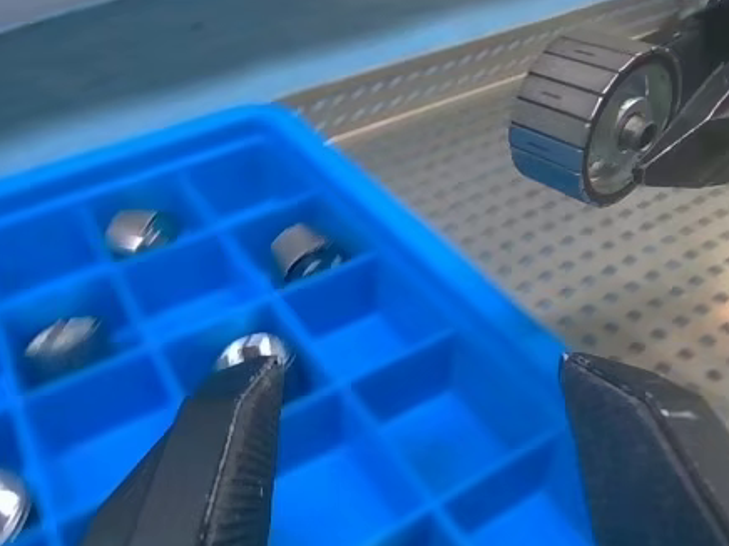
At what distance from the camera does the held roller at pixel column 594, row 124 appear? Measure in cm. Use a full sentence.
The held roller at pixel column 594, row 124 has a depth from the camera of 13.7 centimetres.
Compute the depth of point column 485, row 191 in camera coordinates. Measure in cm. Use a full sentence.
Looking through the camera, point column 485, row 191 is about 39.5 centimetres away.
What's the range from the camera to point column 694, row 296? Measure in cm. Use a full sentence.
From the lens, point column 694, row 296 is about 32.1 centimetres away.
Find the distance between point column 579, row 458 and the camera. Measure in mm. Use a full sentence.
From the viewpoint of this photo, point column 579, row 458 is 95 millimetres away.
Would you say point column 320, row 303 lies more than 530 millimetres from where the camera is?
no
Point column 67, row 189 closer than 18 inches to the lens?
yes
